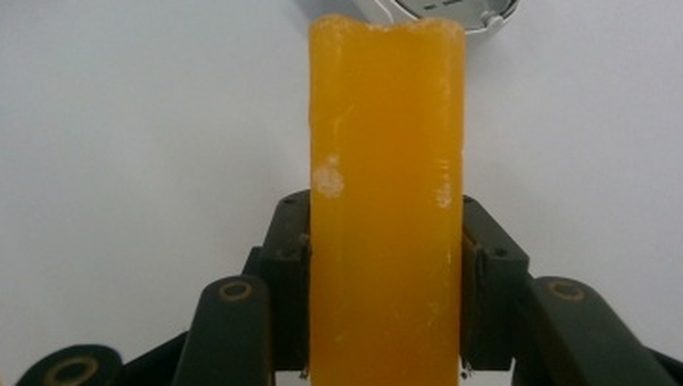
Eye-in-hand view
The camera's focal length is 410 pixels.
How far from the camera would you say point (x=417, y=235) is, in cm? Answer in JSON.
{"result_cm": 8.2}

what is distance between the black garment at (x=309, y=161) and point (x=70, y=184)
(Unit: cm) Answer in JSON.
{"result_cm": null}

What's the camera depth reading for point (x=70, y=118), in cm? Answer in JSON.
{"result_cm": 23.2}

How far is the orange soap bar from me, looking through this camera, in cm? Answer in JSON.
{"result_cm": 8.2}

